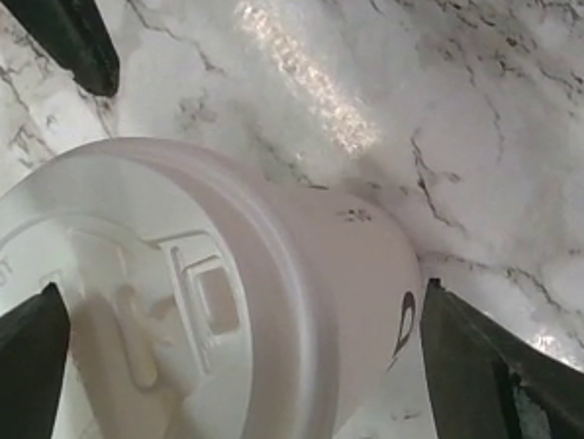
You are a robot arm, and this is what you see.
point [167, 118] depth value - 28.2 cm
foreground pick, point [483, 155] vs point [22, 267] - point [22, 267]
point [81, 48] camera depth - 13.9 cm
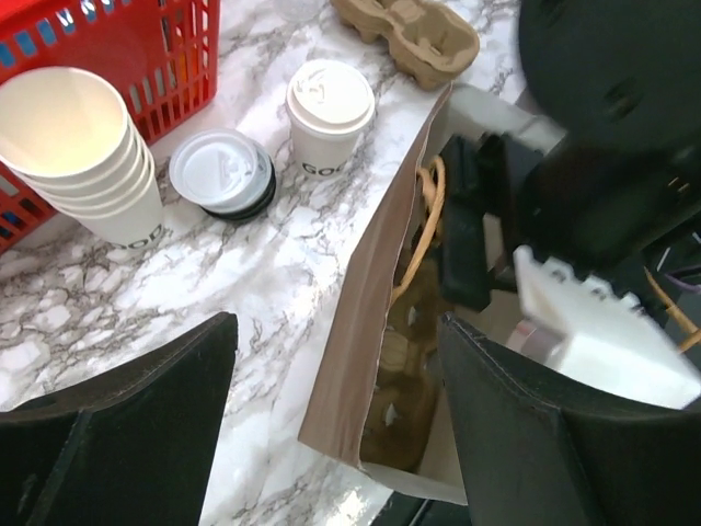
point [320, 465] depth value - 41.2 cm
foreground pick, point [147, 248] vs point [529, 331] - point [529, 331]
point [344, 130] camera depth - 41.7 cm
